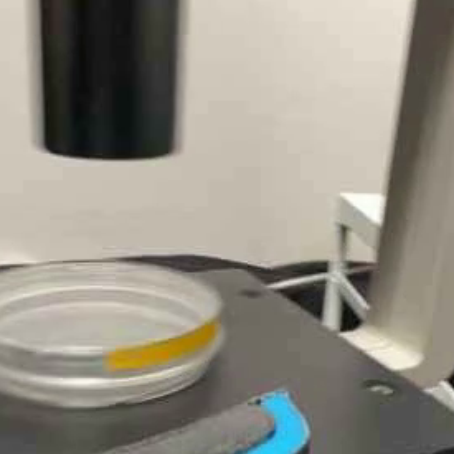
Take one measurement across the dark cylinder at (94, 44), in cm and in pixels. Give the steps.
Physical size ≈ 4.1 cm
Endpoints: (40, 44), (179, 44)
Size in the image = 179 - 40 = 139 px
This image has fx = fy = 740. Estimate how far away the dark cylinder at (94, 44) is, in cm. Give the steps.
Depth = focal length × physical size / size in the image = 740 × 4.1 / 139 = 21.8 cm
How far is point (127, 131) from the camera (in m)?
0.227
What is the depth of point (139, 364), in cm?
24.1
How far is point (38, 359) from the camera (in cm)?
23.7
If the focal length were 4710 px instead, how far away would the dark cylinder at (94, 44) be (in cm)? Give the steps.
Depth = focal length × physical size / size in the image = 4710 × 4.1 / 139 = 138.9 cm
